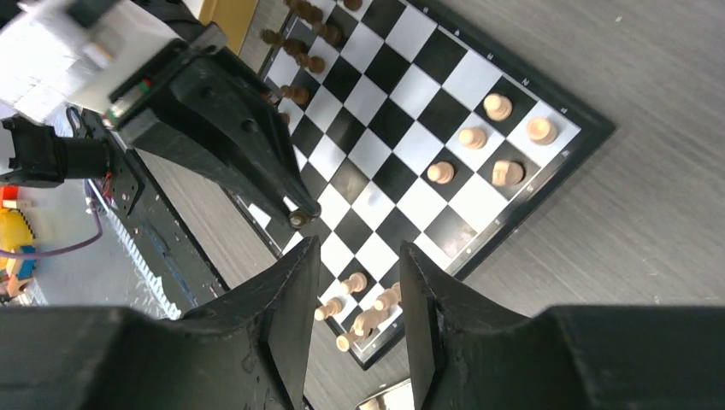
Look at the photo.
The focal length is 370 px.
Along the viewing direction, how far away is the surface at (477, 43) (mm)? 266 millimetres
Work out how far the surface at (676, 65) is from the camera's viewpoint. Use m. 0.222 metres
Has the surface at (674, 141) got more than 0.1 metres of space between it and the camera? yes
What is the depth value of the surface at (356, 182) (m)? 0.327 metres
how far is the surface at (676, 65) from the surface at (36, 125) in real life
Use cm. 67.4 centimetres
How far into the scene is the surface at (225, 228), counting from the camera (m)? 0.452 metres
